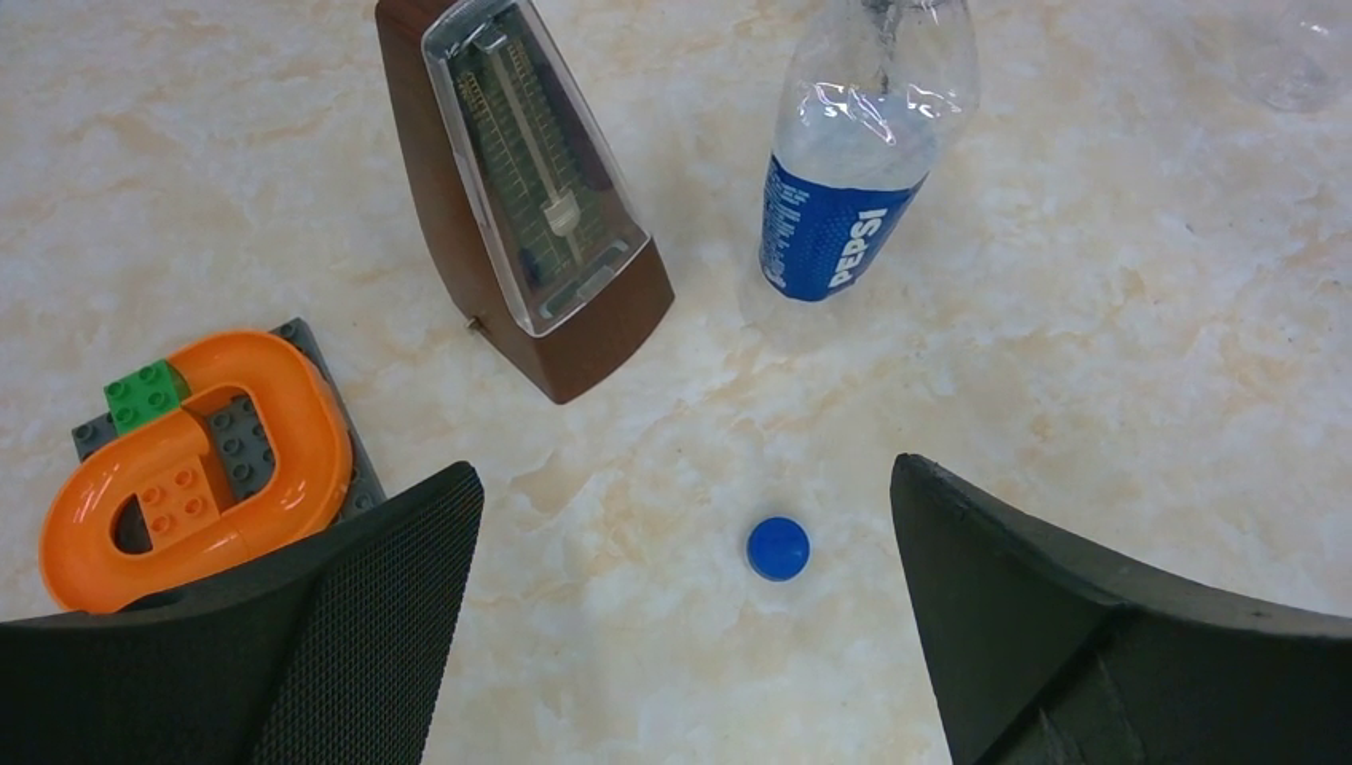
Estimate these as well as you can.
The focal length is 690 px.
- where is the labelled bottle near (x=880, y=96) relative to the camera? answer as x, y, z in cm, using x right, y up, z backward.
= 6.2, 9.2, -22.0
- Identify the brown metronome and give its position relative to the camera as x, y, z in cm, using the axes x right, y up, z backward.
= -6.0, 5.6, -28.7
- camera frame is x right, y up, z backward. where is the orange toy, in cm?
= -26.1, -4.1, -33.5
